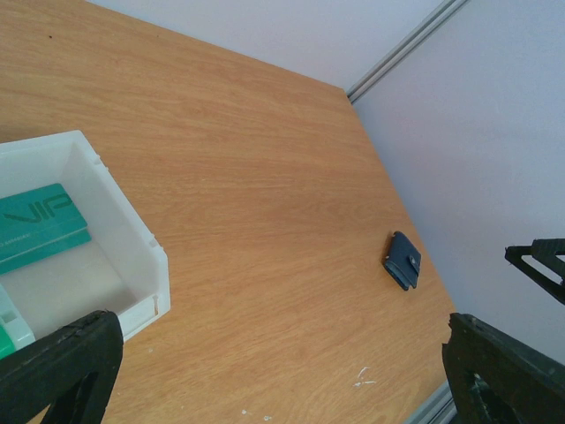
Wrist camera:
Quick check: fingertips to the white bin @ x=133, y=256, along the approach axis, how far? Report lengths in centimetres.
19.5 centimetres
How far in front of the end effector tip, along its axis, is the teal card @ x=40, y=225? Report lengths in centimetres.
20.6 centimetres
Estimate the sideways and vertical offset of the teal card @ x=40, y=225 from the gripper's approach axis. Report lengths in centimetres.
left 22.7 centimetres; down 8.1 centimetres
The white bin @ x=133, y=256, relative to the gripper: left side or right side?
left
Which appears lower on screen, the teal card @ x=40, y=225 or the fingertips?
the fingertips
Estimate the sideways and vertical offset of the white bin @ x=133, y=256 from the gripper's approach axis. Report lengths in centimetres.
left 13.9 centimetres; down 10.7 centimetres
